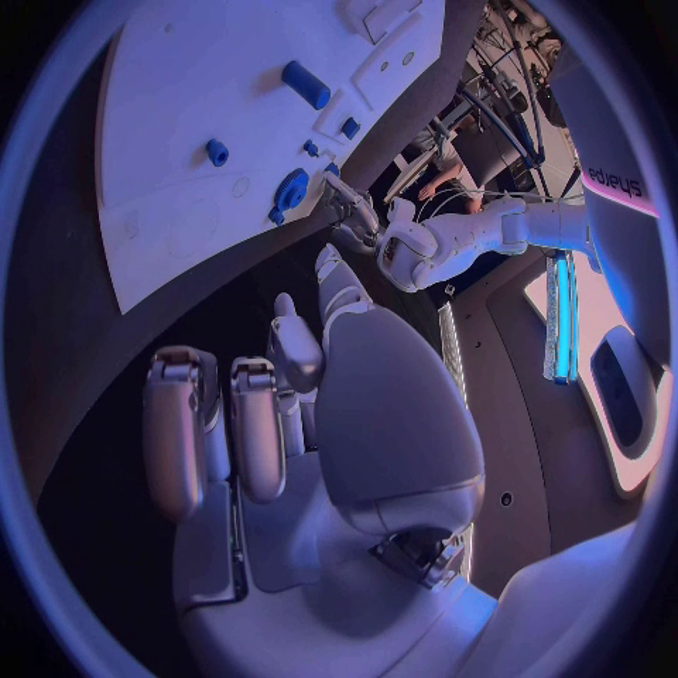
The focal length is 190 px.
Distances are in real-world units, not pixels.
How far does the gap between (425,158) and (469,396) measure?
166.5 cm

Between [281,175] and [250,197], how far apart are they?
0.05m

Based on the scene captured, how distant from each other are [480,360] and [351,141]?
1.98 m

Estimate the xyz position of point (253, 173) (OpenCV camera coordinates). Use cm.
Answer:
(-8.6, -14.3, 16.7)

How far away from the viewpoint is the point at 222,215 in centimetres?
17.8

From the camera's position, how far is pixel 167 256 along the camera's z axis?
14.2 centimetres

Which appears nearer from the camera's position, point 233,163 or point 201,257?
point 233,163

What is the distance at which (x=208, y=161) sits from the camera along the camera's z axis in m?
0.11

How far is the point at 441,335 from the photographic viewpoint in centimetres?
226.8

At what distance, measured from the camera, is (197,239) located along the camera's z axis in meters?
0.17

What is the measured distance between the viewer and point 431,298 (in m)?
2.57

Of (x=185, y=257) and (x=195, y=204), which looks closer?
(x=195, y=204)

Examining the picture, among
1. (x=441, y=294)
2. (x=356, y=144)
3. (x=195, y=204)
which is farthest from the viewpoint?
(x=441, y=294)

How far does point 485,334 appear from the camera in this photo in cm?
168.1

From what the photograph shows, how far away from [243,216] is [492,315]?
2444 mm

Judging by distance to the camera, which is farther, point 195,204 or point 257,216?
point 257,216

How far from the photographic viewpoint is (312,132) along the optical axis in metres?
0.18

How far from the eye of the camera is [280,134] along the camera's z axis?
14.9cm

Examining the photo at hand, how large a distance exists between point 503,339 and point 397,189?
60.35 inches

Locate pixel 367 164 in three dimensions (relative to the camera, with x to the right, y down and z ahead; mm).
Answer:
(95, -381, 437)

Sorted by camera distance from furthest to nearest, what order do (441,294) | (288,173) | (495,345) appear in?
1. (441,294)
2. (495,345)
3. (288,173)

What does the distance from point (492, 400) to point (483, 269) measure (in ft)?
5.68

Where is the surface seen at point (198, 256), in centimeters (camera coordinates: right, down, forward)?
(-16.3, -7.9, 19.0)
